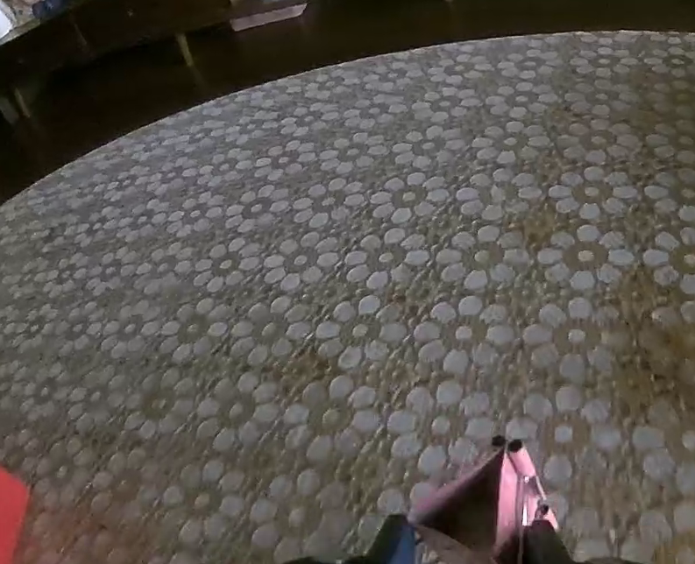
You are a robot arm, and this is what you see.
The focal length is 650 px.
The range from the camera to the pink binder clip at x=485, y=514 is 5.0 in.
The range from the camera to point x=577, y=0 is 56.5 in.
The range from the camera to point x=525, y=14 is 57.5 in.
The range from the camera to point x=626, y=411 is 9.0 in.
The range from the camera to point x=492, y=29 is 57.3 in.
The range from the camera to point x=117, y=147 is 21.5 in.
